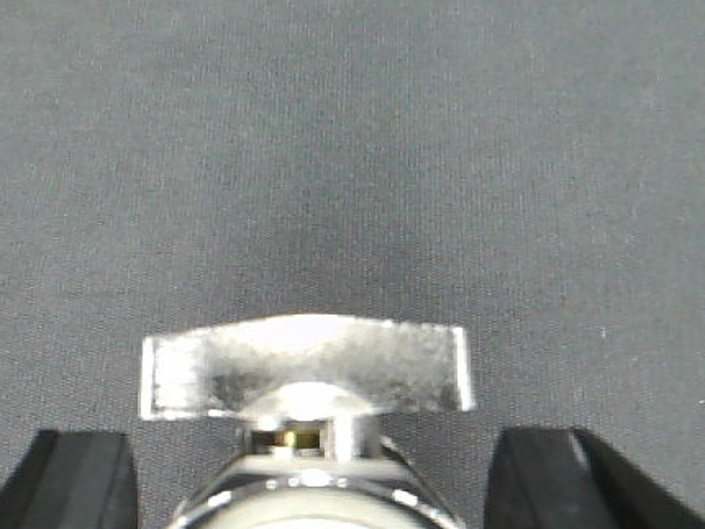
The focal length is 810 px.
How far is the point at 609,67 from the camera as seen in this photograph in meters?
0.431

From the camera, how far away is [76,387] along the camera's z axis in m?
0.353

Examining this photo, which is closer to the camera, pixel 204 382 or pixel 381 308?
pixel 204 382

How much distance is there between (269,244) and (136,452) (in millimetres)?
113

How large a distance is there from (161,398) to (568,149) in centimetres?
32.9

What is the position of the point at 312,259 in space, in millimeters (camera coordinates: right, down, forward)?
(-19, -2, 384)

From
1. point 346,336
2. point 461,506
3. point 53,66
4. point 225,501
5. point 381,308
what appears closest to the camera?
point 225,501

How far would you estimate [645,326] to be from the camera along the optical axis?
14.82 inches

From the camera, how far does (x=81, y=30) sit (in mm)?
422

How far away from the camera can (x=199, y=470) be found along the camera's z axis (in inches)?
13.07

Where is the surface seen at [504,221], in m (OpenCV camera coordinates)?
(0.073, -0.021, 0.395)

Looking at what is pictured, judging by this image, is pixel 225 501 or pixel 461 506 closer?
pixel 225 501

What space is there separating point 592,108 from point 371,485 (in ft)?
1.186

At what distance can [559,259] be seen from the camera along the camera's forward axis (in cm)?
38.8

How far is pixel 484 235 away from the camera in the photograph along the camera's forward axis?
392 mm

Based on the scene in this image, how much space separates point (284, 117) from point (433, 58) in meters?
0.086

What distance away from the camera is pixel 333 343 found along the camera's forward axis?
118 mm

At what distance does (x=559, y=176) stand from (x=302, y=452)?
0.322 m

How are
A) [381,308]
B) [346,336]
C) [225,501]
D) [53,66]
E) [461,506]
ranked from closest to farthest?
1. [225,501]
2. [346,336]
3. [461,506]
4. [381,308]
5. [53,66]

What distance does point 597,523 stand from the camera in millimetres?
93

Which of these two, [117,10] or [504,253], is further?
[117,10]

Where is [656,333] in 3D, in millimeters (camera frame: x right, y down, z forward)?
(137, 31, 375)

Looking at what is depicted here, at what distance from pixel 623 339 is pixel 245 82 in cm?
22.4
